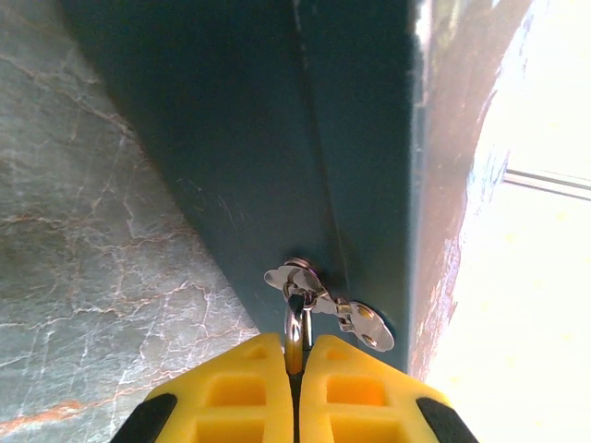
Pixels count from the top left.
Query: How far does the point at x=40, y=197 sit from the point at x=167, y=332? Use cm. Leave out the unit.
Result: 6.8
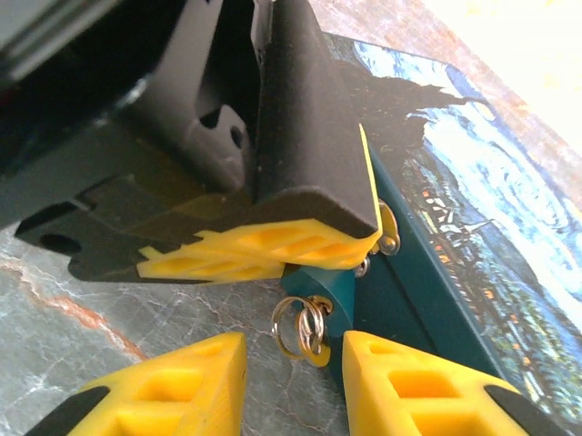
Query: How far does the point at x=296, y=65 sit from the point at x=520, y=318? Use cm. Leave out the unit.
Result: 11.0
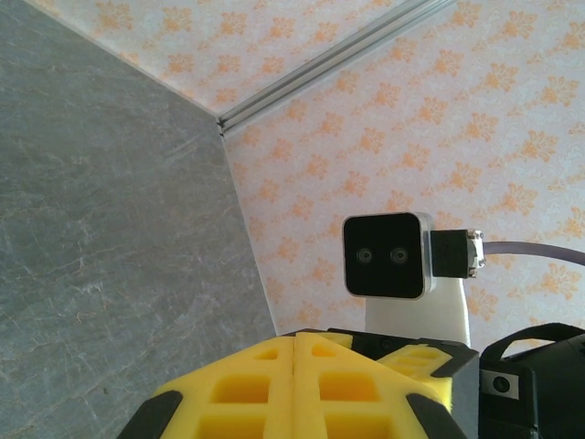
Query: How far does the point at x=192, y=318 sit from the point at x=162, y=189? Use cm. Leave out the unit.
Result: 19.5
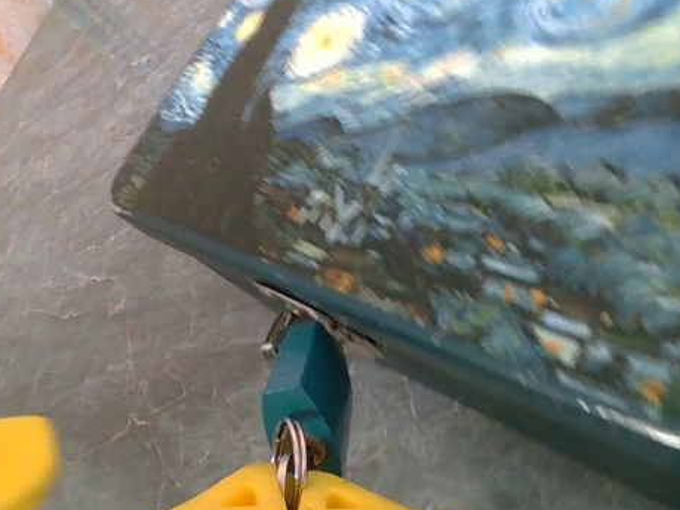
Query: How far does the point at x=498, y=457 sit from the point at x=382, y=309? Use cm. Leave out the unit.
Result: 7.5
